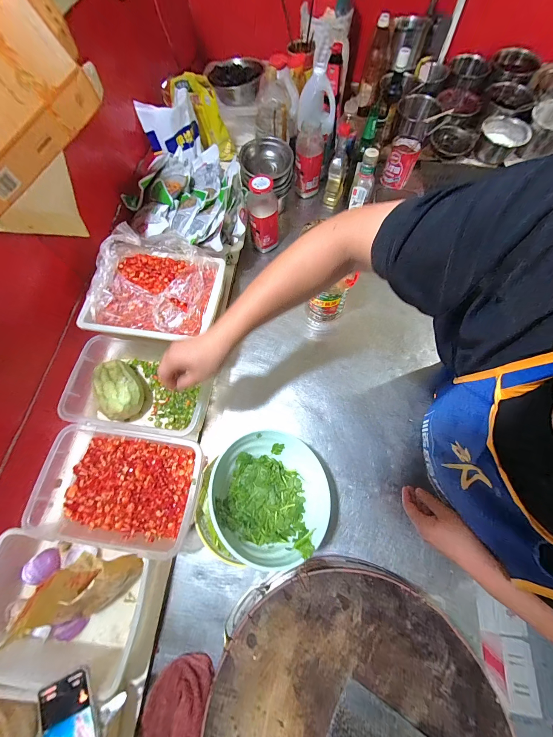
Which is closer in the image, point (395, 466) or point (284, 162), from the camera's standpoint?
point (395, 466)

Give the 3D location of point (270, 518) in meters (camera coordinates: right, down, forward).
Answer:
(-0.011, 0.276, 0.483)

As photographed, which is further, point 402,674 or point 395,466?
point 395,466

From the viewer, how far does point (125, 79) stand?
0.777m

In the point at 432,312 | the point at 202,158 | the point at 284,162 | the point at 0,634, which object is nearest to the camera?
the point at 432,312

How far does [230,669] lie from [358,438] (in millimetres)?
478

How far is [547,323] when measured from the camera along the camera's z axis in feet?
0.681

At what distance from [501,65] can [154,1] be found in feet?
4.394

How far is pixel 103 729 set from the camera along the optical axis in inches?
15.47

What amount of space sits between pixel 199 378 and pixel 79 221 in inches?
19.45

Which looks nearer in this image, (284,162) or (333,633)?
(333,633)

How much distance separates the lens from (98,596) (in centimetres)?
48.9

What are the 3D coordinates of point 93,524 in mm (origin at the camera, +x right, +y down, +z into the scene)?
(-371, 316, 533)

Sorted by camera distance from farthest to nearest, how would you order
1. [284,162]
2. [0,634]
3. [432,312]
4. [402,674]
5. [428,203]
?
1. [284,162]
2. [0,634]
3. [402,674]
4. [432,312]
5. [428,203]

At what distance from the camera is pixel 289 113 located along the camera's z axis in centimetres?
86.9

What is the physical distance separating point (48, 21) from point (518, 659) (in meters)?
2.231

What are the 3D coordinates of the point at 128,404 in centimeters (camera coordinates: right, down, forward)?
(-33.1, 8.1, 59.0)

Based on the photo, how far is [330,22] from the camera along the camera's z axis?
86.2 cm

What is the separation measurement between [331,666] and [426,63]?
1851 mm

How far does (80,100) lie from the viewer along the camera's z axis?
1.441 ft

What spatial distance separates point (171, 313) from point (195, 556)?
53.2 cm

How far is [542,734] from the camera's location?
3.161ft

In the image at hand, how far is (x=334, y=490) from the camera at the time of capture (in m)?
0.604
